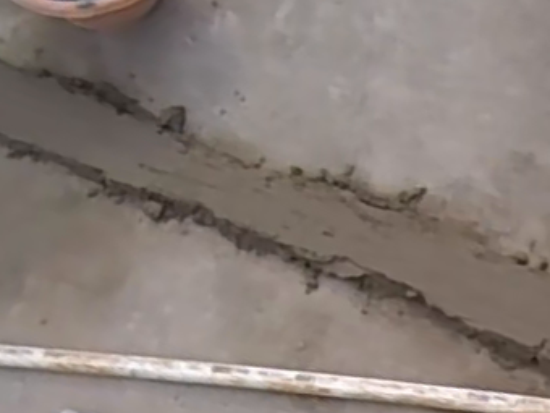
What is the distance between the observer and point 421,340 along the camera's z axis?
1248 mm

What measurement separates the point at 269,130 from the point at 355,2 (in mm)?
231

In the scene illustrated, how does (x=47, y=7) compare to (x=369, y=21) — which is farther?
(x=369, y=21)

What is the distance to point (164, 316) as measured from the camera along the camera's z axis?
1.292 meters

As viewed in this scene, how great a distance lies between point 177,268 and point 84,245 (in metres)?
0.133

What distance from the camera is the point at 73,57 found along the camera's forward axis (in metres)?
1.348

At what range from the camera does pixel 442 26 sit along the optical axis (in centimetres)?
134.3

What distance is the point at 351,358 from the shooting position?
49.29 inches

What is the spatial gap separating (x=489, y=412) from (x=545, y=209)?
0.281 meters

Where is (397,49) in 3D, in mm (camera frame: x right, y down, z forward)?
(174, -224, 1348)

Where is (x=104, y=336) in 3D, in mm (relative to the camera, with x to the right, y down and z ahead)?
(-226, 170, 1298)

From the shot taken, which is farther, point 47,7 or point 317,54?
point 317,54

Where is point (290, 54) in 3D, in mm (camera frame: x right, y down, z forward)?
(22, -217, 1351)

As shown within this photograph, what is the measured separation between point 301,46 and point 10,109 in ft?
1.358

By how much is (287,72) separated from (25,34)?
0.384m

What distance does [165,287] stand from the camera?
4.243 feet

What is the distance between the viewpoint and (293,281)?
126.7cm

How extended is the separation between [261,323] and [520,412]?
0.346m

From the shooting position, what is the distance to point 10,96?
1.333 m

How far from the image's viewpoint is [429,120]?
51.91 inches
